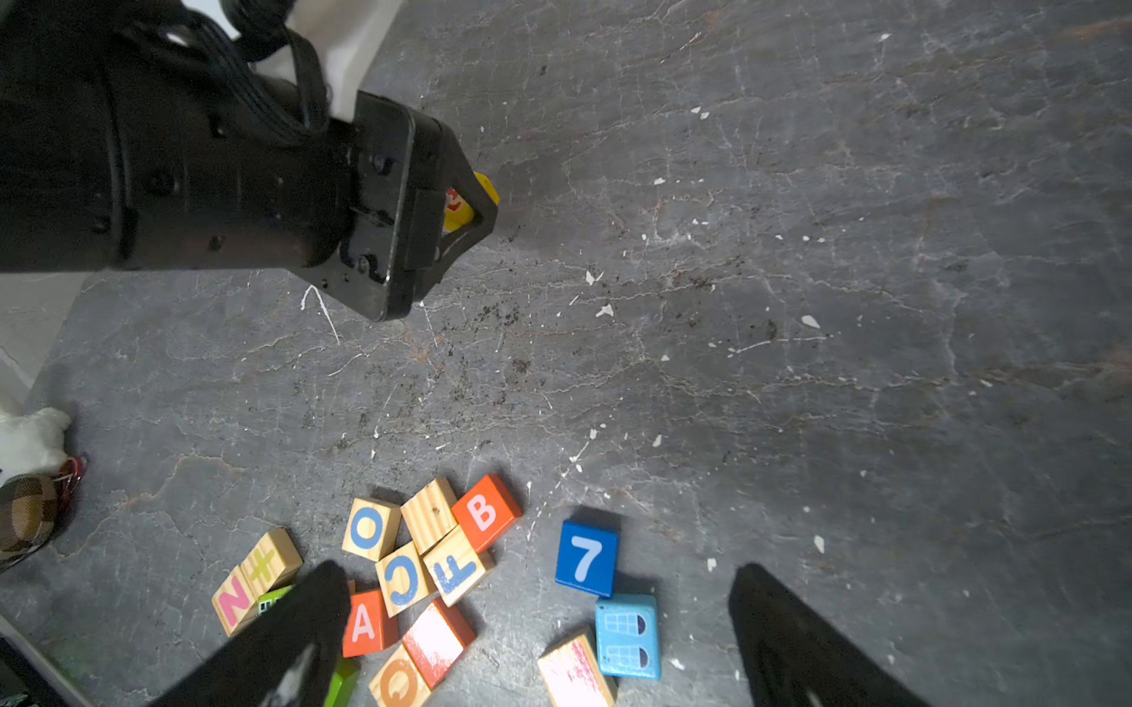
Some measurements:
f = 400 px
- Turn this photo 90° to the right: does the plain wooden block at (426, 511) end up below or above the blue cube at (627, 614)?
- above
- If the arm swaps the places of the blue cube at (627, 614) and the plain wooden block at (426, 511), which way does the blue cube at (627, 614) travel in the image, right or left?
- left
